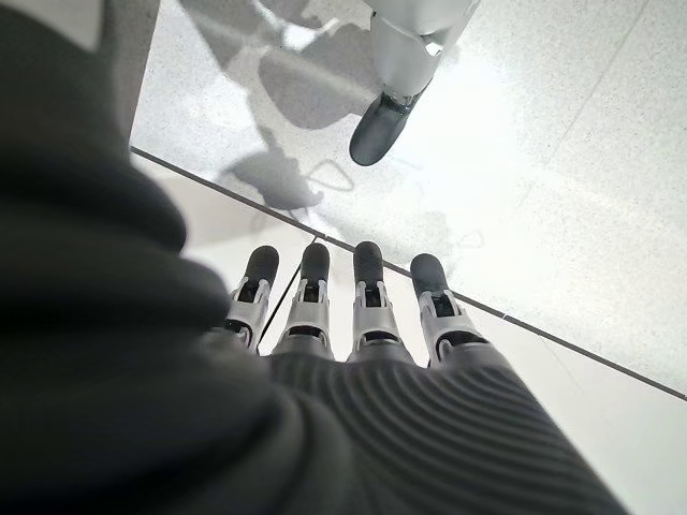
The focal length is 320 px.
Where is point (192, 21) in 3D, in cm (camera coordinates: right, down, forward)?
(-19.9, -38.7, 52.0)

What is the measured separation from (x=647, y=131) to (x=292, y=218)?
574mm

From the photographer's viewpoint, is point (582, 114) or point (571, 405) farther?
point (582, 114)

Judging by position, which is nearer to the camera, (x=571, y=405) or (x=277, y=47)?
(x=571, y=405)

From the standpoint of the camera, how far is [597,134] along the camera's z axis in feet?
1.607

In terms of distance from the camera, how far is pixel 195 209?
42.1 centimetres

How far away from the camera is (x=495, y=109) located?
1.638 feet

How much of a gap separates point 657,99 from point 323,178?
515 millimetres

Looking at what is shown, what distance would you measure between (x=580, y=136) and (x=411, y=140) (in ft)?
0.833

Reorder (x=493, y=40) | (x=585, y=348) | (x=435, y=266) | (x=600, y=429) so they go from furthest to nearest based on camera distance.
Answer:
(x=585, y=348) > (x=493, y=40) > (x=600, y=429) > (x=435, y=266)

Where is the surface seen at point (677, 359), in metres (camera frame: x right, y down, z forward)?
(0.682, 0.188, 0.582)

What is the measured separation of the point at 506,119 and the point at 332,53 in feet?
0.955

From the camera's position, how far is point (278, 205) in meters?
0.593

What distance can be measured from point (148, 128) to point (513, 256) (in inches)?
27.23

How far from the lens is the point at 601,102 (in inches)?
18.68

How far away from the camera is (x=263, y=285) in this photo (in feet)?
0.412

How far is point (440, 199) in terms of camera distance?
55.5cm

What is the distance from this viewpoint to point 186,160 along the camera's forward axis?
23.19 inches

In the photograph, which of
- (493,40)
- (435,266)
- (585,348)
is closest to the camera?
(435,266)

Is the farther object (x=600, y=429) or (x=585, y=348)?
(x=585, y=348)

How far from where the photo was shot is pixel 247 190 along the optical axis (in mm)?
591

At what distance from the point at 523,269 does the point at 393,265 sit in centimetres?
23.1

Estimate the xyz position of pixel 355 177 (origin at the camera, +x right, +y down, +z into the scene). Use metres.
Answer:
(0.071, -0.145, 0.562)
